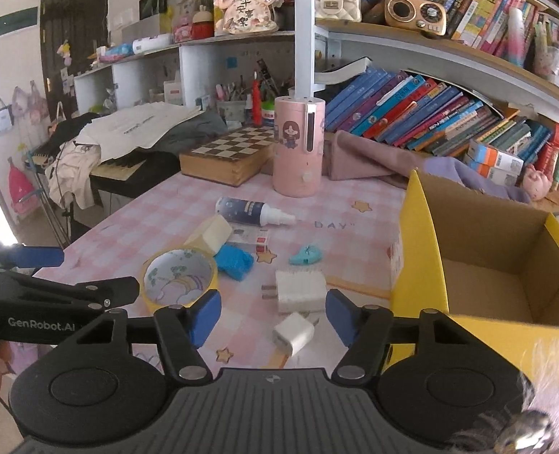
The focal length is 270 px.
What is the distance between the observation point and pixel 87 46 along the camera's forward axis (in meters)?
1.032

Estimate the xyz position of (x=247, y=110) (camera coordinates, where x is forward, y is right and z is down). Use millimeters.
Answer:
(783, -97, -362)

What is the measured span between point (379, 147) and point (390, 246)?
0.807 ft

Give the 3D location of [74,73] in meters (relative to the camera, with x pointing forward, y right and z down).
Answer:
(1.191, -1.361, -1.047)

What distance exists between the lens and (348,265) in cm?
32.4

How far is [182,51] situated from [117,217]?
22.89 inches

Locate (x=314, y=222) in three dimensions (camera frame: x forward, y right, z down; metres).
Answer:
(0.398, 0.052, -0.007)

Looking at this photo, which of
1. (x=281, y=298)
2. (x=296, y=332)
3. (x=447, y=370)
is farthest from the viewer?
(x=281, y=298)

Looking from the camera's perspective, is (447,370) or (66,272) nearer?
(447,370)

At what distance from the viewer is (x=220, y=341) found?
234 millimetres

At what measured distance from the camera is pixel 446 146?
54.9 cm

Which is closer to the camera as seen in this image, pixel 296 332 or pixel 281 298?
pixel 296 332

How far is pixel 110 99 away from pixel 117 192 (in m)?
0.714

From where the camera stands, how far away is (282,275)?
0.902ft

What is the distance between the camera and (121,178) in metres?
0.511

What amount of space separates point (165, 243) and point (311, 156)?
25.7 centimetres

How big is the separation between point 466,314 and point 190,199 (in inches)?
17.84

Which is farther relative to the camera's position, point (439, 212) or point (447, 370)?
point (439, 212)

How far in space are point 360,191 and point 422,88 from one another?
1.047 ft

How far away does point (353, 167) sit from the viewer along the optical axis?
0.515 metres

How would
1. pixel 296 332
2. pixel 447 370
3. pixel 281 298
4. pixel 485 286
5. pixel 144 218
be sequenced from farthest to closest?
1. pixel 144 218
2. pixel 485 286
3. pixel 281 298
4. pixel 296 332
5. pixel 447 370

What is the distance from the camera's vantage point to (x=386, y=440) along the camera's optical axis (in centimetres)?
3.5

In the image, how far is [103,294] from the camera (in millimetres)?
124
